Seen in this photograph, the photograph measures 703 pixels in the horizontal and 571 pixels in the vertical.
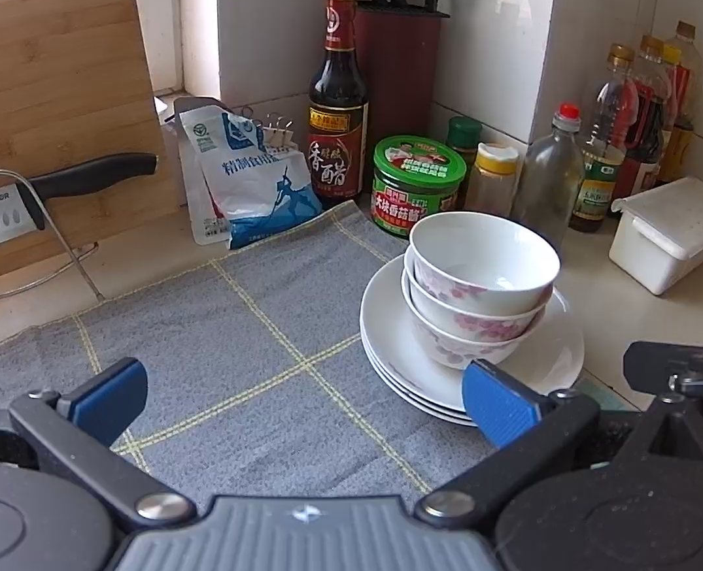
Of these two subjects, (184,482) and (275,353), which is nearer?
(184,482)

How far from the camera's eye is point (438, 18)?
50.0 centimetres

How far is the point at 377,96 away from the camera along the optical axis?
1.753 ft

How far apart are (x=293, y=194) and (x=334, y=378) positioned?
0.22m

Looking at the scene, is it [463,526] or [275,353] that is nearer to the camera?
[463,526]

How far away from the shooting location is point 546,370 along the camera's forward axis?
1.215ft

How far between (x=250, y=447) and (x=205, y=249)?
0.24 meters

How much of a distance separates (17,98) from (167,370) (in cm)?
27.4

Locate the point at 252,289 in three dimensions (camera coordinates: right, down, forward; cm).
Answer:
(-9.3, 0.4, 45.0)

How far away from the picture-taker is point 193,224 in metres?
0.50

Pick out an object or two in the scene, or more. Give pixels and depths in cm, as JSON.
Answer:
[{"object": "grey checked cloth", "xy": [207, 332], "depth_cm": 40.1}]

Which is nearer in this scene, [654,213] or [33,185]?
[33,185]

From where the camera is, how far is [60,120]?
0.36 m

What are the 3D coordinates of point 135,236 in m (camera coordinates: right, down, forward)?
(-0.242, -0.052, 0.504)

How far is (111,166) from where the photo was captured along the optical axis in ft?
1.26

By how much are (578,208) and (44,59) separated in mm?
618

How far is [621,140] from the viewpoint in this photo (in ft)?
1.68

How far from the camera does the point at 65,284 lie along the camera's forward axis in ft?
1.39
